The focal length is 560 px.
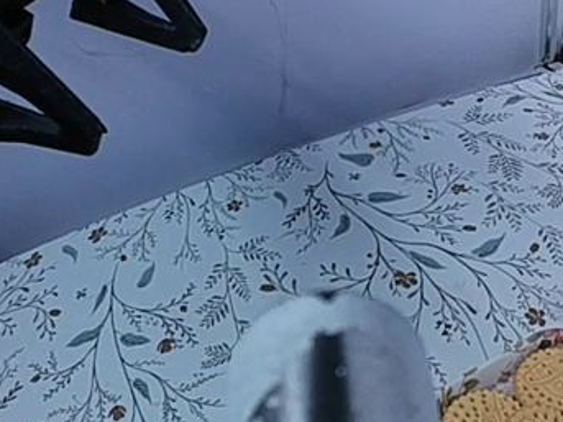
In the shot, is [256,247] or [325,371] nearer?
[325,371]

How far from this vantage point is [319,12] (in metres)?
0.525

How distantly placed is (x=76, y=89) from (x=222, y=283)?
0.237 metres

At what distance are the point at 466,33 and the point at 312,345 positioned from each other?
58.9cm

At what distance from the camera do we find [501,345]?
308mm

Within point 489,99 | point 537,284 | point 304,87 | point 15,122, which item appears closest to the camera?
point 15,122

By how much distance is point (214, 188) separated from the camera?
48.8 centimetres

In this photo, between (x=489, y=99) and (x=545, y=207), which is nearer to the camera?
(x=545, y=207)

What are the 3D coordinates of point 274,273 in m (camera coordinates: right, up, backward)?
(-0.005, -0.044, -0.392)

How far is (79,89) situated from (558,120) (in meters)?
0.446

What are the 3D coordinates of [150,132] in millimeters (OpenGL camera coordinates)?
(-128, 77, -533)

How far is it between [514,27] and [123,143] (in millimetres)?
461

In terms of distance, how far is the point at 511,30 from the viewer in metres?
0.607

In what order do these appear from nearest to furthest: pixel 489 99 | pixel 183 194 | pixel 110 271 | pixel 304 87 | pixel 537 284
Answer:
1. pixel 537 284
2. pixel 110 271
3. pixel 183 194
4. pixel 489 99
5. pixel 304 87

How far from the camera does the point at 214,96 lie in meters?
0.538

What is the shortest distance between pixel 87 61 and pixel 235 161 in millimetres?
189

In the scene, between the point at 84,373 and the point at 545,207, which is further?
the point at 545,207

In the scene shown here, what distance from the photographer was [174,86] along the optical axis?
51.9 centimetres

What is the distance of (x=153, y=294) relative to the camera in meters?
0.399

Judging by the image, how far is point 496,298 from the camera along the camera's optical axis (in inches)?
13.27

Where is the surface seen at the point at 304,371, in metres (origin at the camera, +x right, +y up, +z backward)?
(0.003, -0.025, -0.084)

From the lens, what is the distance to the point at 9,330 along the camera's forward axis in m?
0.399

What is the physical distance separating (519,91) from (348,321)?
0.524 meters
